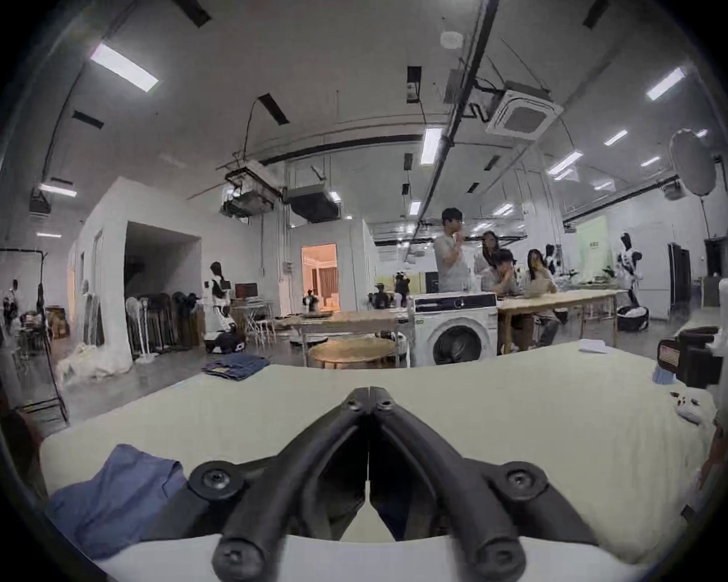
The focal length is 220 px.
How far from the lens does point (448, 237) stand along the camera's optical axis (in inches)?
81.21

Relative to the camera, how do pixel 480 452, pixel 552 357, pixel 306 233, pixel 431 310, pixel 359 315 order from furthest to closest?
pixel 306 233
pixel 359 315
pixel 431 310
pixel 552 357
pixel 480 452

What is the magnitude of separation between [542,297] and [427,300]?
120.8cm

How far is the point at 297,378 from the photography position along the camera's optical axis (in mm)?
847

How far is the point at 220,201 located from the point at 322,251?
3.527m

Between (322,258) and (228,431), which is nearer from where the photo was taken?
(228,431)

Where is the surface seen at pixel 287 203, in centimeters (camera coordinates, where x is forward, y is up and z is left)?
(551.4, 242.7, 209.5)

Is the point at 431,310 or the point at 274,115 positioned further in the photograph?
the point at 274,115

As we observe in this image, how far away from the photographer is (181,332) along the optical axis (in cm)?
346.4

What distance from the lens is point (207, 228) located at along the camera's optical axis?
4.158 metres

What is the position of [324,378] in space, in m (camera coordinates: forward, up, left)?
(0.845, -0.359, 0.160)

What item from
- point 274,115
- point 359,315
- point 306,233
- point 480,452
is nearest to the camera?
point 480,452

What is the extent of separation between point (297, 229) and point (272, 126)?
128.41 inches

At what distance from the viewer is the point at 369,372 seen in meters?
0.898

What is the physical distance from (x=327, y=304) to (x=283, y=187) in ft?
12.622

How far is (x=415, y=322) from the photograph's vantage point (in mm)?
1369

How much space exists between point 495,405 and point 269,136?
22.273 feet

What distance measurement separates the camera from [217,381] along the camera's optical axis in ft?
2.379

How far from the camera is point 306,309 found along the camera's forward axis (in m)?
3.572

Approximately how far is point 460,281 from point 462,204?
840.4 centimetres

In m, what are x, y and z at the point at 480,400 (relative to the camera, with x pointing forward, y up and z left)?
(0.538, -0.325, -0.343)

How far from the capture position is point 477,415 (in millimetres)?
468
